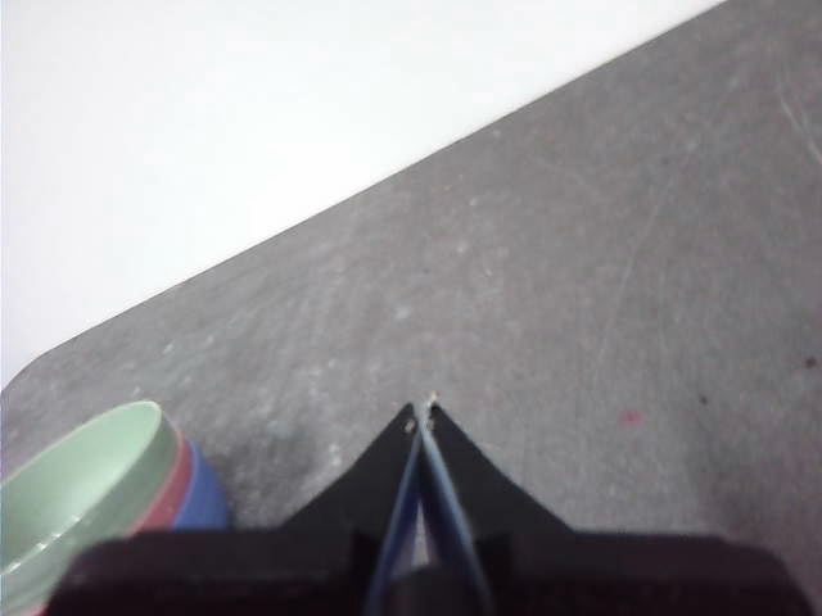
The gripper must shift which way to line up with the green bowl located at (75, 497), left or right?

left

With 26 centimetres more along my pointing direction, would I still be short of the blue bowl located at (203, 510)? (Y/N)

N

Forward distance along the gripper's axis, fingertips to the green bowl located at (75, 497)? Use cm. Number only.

21.5

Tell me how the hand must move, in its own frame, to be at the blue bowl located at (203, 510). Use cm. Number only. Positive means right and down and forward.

(-12.9, 16.5, 16.3)

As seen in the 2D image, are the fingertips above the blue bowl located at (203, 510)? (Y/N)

Y

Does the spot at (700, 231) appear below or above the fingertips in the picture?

above

